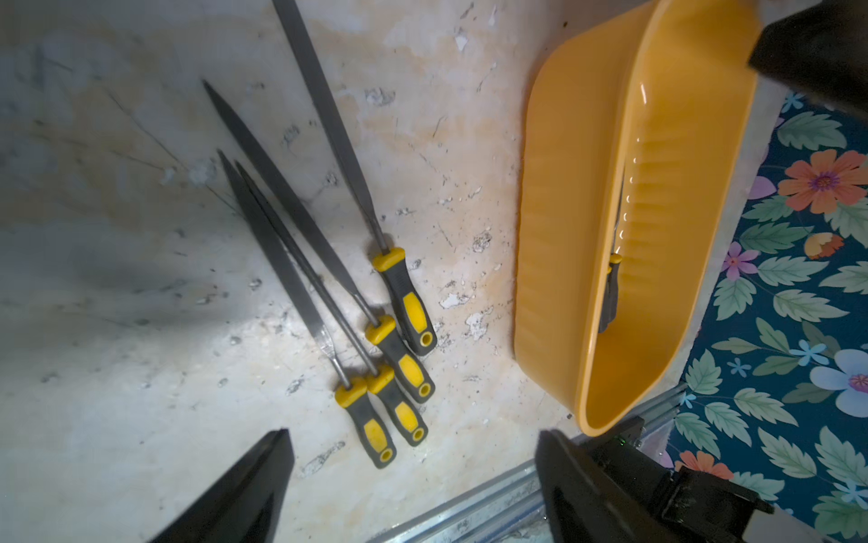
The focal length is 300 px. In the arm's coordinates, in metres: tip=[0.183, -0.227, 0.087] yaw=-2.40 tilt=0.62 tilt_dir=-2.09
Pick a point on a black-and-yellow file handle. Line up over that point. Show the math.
Black-and-yellow file handle: at (411, 311)
Going straight down, the gripper lands at: (338, 338)
Error right in the image ≈ 0.034 m
Error up in the image ≈ 0.011 m
Image right, in the arm's axes = (cos(yaw), sin(yaw)) = (cos(-2.40), sin(-2.40)) = (-0.737, -0.675)
Image up, in the arm's axes = (-sin(yaw), cos(yaw)) = (0.675, -0.737)
Move = error right * image right + error up * image up = 0.034 * (-0.737, -0.675) + 0.011 * (0.675, -0.737) = (-0.018, -0.031) m
New position = tip + move = (0.183, -0.227) + (-0.018, -0.031) = (0.165, -0.258) m
Distance to move = sqrt((-0.018)^2 + (-0.031)^2) = 0.036 m
Lined up to begin with (within 0.02 m)? 0.036 >= 0.02, so no
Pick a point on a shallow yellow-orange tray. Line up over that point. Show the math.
Shallow yellow-orange tray: at (595, 116)
Going straight down, the gripper lands at: (338, 338)
Error right in the image ≈ 0.117 m
Error up in the image ≈ 0.101 m
Image right, in the arm's axes = (cos(yaw), sin(yaw)) = (cos(-2.40), sin(-2.40)) = (-0.737, -0.675)
Image up, in the arm's axes = (-sin(yaw), cos(yaw)) = (0.675, -0.737)
Move = error right * image right + error up * image up = 0.117 * (-0.737, -0.675) + 0.101 * (0.675, -0.737) = (-0.018, -0.153) m
New position = tip + move = (0.183, -0.227) + (-0.018, -0.153) = (0.165, -0.380) m
Distance to move = sqrt((-0.018)^2 + (-0.153)^2) = 0.154 m
Lined up to begin with (within 0.02 m)? 0.154 >= 0.02, so no
